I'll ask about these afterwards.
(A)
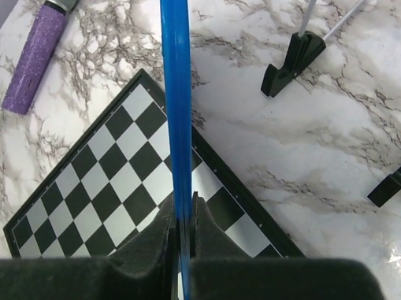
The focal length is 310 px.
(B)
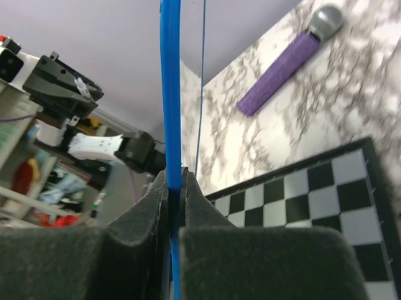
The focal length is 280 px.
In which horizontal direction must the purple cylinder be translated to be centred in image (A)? right
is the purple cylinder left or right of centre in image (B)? right
